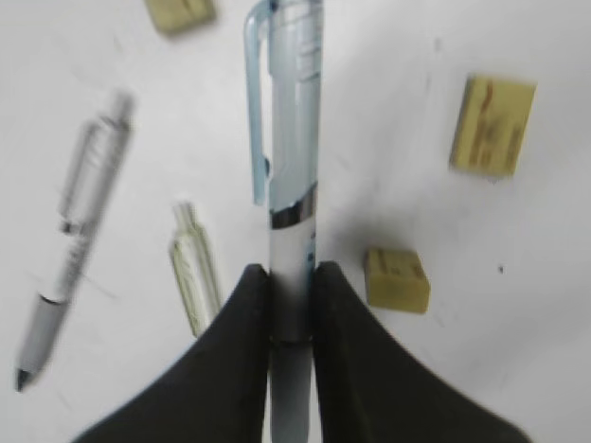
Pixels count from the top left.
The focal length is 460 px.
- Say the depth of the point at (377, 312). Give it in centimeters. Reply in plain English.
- The camera sees the point at (377, 312) at a depth of 21.1 centimetres.
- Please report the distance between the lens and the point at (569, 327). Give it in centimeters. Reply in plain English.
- From the look of it, the point at (569, 327) is 20.2 centimetres from the camera.
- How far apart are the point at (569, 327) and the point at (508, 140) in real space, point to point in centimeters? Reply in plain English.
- The distance from the point at (569, 327) to the point at (508, 140) is 9.0 centimetres.
